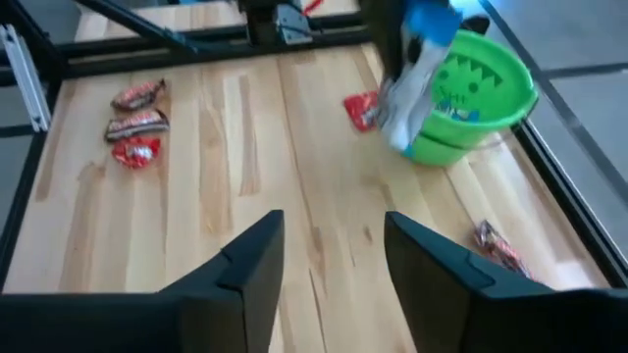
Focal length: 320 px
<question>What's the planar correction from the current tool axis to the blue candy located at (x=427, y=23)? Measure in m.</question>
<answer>0.040 to the right, 0.069 up</answer>
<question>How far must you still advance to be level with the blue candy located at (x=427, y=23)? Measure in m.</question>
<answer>0.059</answer>
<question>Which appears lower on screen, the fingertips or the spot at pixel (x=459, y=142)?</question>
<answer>the fingertips</answer>
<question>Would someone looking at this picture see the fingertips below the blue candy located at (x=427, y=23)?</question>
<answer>yes</answer>
